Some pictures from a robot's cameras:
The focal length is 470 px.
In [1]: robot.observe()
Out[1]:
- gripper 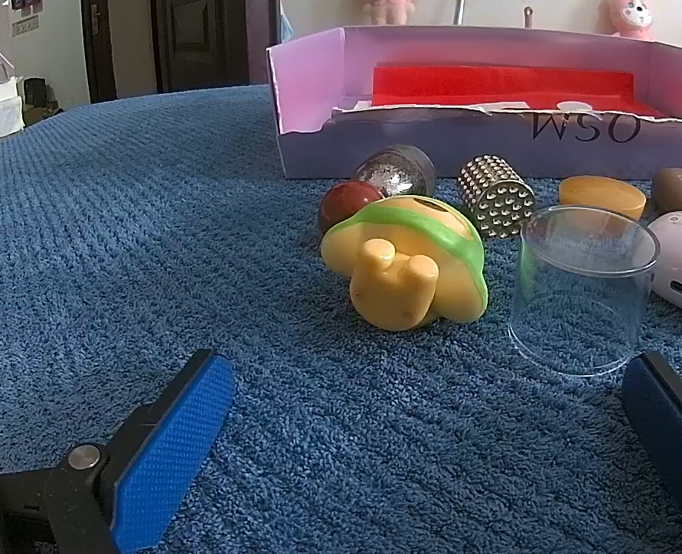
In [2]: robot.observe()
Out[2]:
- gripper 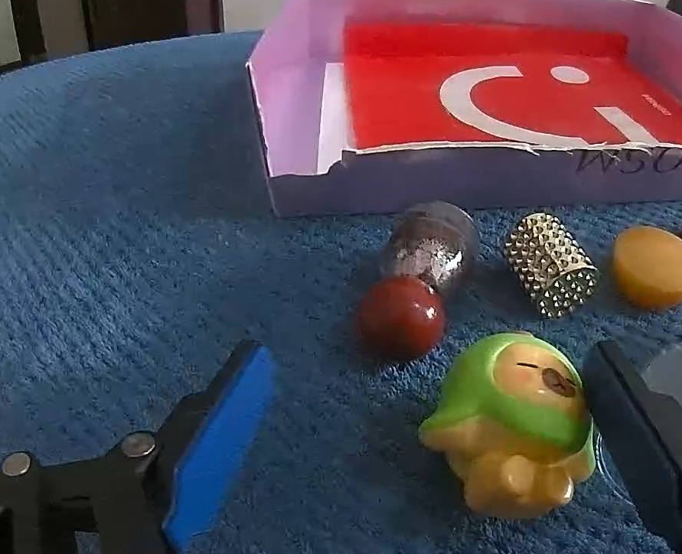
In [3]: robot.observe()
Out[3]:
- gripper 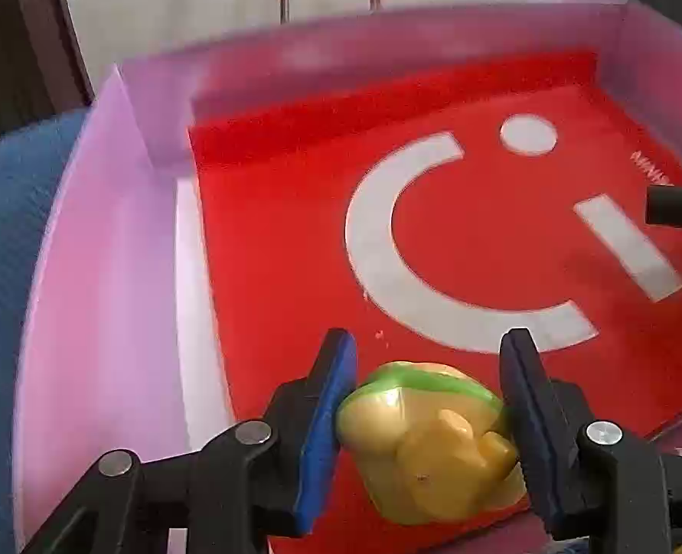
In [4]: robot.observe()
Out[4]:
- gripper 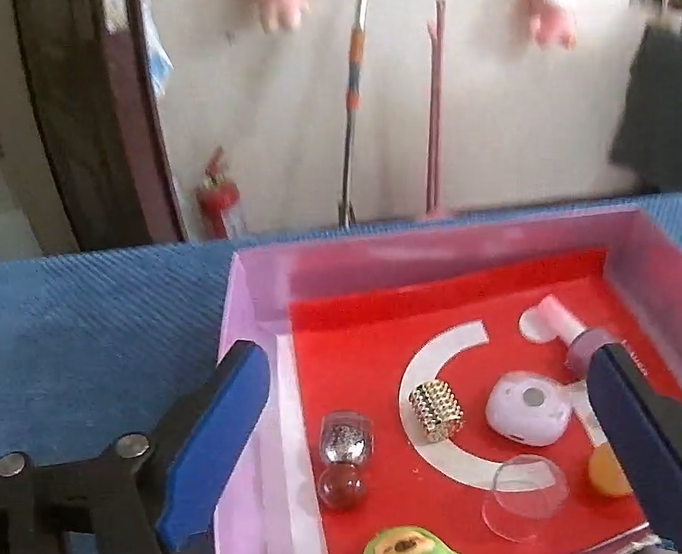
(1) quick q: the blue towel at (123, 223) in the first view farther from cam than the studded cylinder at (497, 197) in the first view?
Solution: Yes.
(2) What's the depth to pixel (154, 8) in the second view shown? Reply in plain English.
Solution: Looking through the camera, pixel (154, 8) in the second view shown is about 0.718m away.
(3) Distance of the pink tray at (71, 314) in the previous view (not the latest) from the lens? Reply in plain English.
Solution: The camera's distance to the pink tray at (71, 314) in the previous view (not the latest) comes out to 0.128m.
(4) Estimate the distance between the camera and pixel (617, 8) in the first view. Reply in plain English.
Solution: Relative to the camera, pixel (617, 8) in the first view sits at a depth of 1.058m.
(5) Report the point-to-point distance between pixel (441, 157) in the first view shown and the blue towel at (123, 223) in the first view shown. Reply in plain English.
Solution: The actual distance between pixel (441, 157) in the first view shown and the blue towel at (123, 223) in the first view shown is close to 0.160m.
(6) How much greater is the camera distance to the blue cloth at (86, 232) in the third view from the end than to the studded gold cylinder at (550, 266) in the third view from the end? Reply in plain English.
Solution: The depth of the blue cloth at (86, 232) in the third view from the end exceeds that of the studded gold cylinder at (550, 266) in the third view from the end by 0.059m.
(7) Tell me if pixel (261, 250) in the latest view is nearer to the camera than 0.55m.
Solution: Yes.
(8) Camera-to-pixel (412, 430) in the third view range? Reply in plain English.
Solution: The distance between the lens and pixel (412, 430) in the third view is 0.090m.
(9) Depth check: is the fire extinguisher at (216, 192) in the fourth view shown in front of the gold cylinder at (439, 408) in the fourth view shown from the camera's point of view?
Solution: No.
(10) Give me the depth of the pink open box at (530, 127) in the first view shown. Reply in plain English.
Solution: The z-distance from the camera to the pink open box at (530, 127) in the first view shown is 0.199m.
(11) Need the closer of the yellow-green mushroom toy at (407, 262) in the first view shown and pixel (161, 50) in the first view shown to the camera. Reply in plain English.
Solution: Looking at the yellow-green mushroom toy at (407, 262) in the first view shown and pixel (161, 50) in the first view shown, what sits nearer the lens is the yellow-green mushroom toy at (407, 262) in the first view shown.
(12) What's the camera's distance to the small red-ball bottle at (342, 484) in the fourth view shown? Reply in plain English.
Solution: As far as I can tell, the small red-ball bottle at (342, 484) in the fourth view shown is 0.235m from the camera.
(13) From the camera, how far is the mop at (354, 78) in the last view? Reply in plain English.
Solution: The distance from the camera to the mop at (354, 78) in the last view is 1.069m.
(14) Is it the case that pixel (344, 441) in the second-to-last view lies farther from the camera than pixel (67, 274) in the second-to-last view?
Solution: No.
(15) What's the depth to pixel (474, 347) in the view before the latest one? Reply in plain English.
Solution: The estimated depth of pixel (474, 347) in the view before the latest one from the camera is 0.167m.
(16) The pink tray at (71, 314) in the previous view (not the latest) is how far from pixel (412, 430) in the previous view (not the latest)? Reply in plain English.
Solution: As the crow flies, pixel (412, 430) in the previous view (not the latest) to the pink tray at (71, 314) in the previous view (not the latest) is 0.105m.
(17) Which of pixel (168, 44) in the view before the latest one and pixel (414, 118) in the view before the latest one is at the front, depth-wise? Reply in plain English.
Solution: Comparing pixel (168, 44) in the view before the latest one with pixel (414, 118) in the view before the latest one, the nearer to the camera is pixel (414, 118) in the view before the latest one.
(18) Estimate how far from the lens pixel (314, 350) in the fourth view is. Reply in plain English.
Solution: From where the picture was taken, pixel (314, 350) in the fourth view is about 0.332m away.
